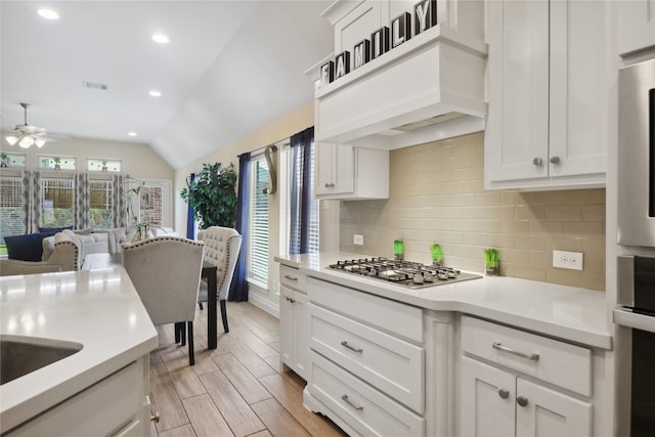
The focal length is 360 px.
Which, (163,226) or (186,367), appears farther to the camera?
(163,226)

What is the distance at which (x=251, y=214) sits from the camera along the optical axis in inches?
220

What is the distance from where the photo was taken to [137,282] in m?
2.95

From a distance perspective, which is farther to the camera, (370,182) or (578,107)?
(370,182)

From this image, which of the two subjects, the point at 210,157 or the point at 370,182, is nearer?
the point at 370,182

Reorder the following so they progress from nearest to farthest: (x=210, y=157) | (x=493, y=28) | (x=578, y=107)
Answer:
(x=578, y=107)
(x=493, y=28)
(x=210, y=157)

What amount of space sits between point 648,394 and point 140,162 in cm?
1072

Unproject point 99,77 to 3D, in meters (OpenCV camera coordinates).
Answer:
(-3.17, -1.97, 5.01)

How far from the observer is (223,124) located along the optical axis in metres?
5.85

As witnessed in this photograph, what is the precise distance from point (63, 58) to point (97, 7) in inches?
62.8

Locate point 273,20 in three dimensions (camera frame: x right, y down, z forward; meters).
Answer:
(-0.47, -1.74, 3.17)

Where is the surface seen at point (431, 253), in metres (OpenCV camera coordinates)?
(0.71, 0.24, 2.45)

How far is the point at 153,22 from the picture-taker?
3529 mm

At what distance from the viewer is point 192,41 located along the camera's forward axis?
3.89 metres

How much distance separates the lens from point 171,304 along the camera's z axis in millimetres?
3127

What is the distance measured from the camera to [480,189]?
215 cm

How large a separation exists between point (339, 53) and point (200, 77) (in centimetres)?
314

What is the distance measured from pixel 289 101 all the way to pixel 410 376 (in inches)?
131

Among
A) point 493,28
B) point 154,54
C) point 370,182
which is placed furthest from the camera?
point 154,54

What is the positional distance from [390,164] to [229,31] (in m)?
2.25

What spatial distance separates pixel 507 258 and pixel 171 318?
8.90 feet

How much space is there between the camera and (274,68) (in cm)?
375

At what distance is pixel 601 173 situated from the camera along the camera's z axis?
4.60 ft
